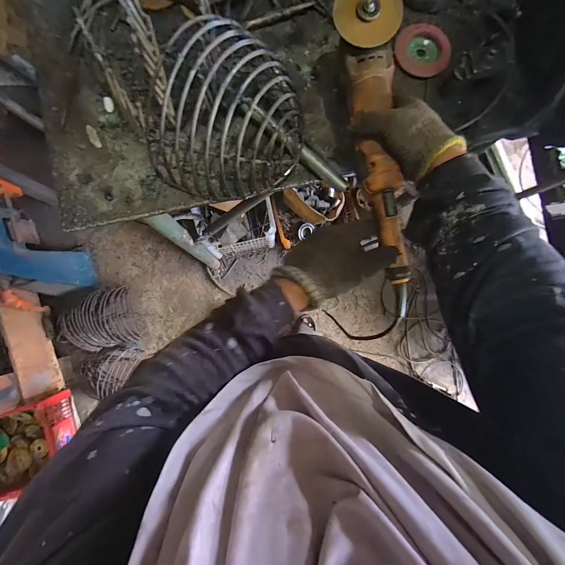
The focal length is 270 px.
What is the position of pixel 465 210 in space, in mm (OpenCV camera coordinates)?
(194, -76, 283)

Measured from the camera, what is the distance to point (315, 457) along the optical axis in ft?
0.67

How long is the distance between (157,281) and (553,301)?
1.35 m

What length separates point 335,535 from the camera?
0.482 ft

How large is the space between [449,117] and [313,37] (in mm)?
272

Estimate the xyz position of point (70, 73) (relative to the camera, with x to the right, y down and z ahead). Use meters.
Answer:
(-0.341, -0.335, 0.432)

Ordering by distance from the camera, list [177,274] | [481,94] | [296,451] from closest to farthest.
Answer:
[296,451] → [481,94] → [177,274]

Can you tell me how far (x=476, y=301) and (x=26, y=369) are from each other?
139.5cm

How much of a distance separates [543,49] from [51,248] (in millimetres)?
1777

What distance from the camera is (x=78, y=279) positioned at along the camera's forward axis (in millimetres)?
1168

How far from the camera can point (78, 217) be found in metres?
0.41

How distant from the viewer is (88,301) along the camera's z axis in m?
1.15

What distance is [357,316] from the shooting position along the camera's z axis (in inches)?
52.36

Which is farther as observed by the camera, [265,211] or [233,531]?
[265,211]

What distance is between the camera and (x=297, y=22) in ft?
1.49

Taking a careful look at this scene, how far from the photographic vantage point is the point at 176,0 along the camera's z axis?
0.46 meters

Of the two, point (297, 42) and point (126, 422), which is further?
point (297, 42)

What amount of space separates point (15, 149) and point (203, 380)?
5.073ft

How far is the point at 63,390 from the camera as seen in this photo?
44.23 inches

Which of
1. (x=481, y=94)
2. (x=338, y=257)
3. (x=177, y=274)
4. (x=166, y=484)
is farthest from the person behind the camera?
(x=177, y=274)

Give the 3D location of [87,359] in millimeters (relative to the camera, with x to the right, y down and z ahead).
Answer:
(-901, 353, 1239)

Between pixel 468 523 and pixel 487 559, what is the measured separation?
14 mm

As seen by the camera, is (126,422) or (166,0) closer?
(126,422)
